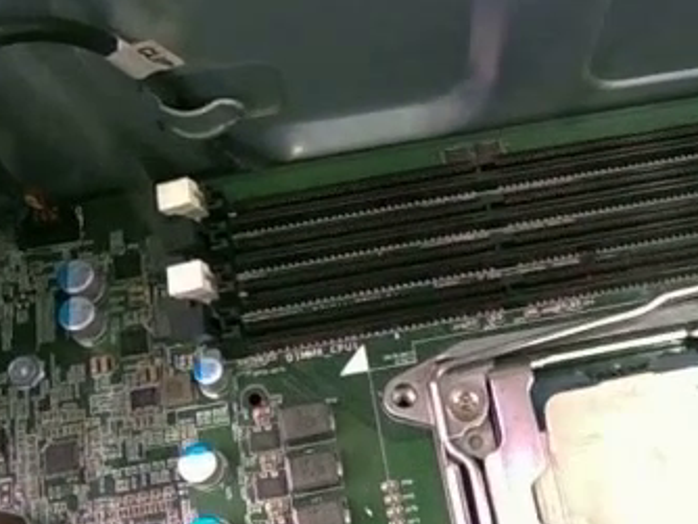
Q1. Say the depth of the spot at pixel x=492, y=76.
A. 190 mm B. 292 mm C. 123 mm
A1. A. 190 mm

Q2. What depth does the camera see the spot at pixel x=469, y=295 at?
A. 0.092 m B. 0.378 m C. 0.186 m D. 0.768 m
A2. C. 0.186 m

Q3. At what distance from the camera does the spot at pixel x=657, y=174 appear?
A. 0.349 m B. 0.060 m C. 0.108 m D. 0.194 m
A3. D. 0.194 m

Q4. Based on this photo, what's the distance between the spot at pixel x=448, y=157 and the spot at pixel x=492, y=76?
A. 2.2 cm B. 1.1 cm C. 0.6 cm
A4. A. 2.2 cm

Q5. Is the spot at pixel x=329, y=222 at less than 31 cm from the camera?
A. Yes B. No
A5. A. Yes

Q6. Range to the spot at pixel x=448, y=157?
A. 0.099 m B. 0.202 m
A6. B. 0.202 m

